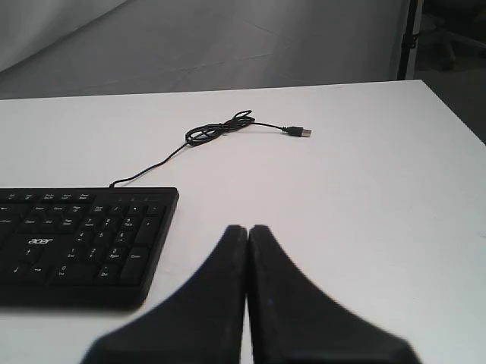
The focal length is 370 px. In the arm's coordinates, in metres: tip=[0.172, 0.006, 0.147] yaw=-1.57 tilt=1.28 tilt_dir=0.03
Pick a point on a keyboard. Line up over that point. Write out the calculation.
Keyboard: pixel (77, 239)
Where the gripper would land: below the image
Gap right in the image ≈ -0.152 m
Gap up in the image ≈ 0.145 m
Image right, in the arm's axes = (cos(yaw), sin(yaw)) = (cos(-1.57), sin(-1.57)) = (0.001, -1.000)
Image up, in the arm's axes = (-sin(yaw), cos(yaw)) = (1.000, 0.001)
Move = gap right · image right + gap up · image up = -0.152 · (0.001, -1.000) + 0.145 · (1.000, 0.001) = (0.145, 0.152) m
Goal = tip + move = (0.172, 0.006) + (0.145, 0.152) = (0.317, 0.158) m
Length of the move = √(0.145² + 0.152²) = 0.210 m
Lined up before moving (within 0.02 m)? 0.210 ≥ 0.02, so no
